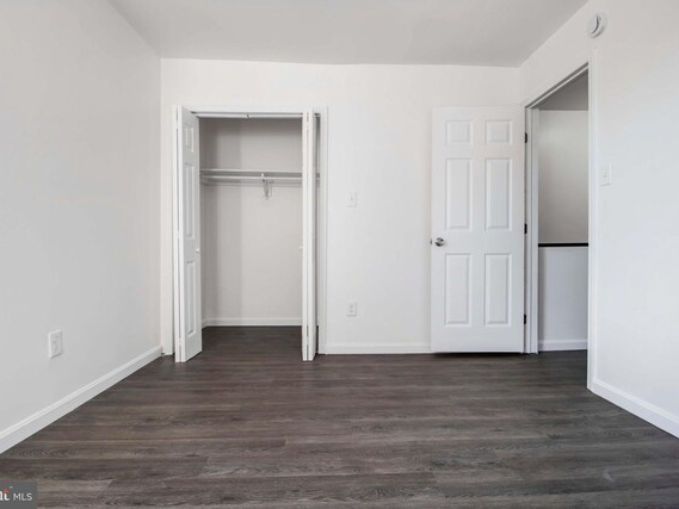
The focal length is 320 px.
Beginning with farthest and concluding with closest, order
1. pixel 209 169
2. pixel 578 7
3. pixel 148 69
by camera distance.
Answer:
pixel 209 169, pixel 148 69, pixel 578 7

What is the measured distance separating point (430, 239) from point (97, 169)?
248cm

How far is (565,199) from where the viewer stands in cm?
330

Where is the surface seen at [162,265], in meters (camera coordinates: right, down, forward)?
(-1.51, 0.09, 2.76)

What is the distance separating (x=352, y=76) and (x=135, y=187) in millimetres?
1983

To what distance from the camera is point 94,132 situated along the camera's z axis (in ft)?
6.62

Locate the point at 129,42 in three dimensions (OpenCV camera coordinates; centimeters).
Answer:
(-153, -155, 235)

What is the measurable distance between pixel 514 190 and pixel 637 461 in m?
1.94

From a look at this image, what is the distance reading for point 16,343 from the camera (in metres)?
1.51

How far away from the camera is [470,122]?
2696 mm

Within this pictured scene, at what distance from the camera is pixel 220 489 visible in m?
1.23

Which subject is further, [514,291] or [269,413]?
[514,291]

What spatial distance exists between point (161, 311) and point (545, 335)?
11.0ft

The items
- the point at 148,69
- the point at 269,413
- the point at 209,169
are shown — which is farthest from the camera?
the point at 209,169

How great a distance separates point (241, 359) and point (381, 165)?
2016mm

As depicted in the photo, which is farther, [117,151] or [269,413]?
[117,151]

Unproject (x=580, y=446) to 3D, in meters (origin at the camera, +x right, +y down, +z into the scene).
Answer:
(1.11, 0.89, 1.51)

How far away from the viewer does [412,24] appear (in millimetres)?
2302

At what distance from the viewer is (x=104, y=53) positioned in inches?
82.5

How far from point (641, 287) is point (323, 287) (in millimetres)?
2067

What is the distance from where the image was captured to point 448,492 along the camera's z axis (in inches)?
47.9

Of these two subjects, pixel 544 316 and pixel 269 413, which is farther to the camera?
pixel 544 316

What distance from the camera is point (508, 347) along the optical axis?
108 inches
